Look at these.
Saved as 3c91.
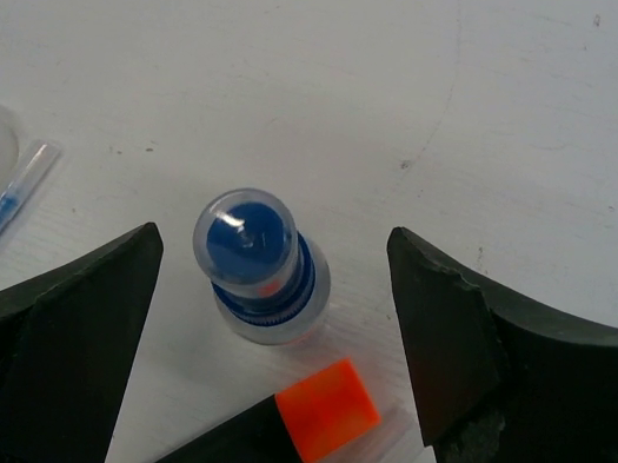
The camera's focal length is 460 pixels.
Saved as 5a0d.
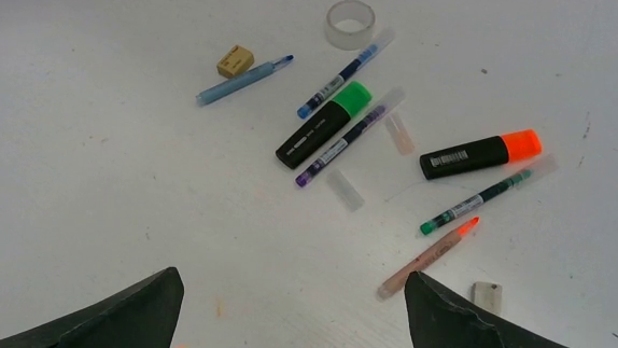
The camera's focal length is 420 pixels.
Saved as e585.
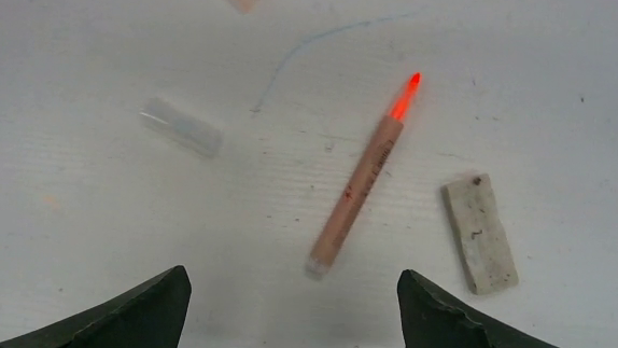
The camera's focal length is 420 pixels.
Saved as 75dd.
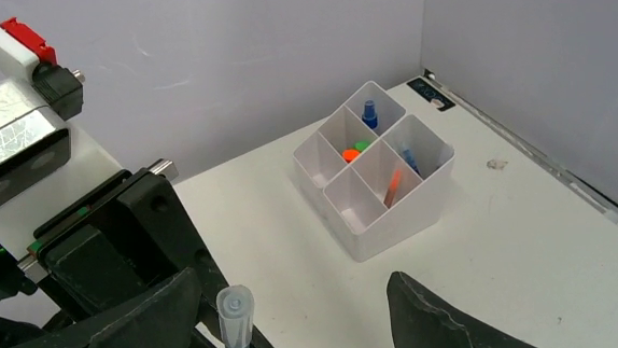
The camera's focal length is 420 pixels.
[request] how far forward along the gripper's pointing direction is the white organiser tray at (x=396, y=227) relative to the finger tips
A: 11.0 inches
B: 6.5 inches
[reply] A
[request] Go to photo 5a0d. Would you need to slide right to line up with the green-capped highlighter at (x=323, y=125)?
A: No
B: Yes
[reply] B
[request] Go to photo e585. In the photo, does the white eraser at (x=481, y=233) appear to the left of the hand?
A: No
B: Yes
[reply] A
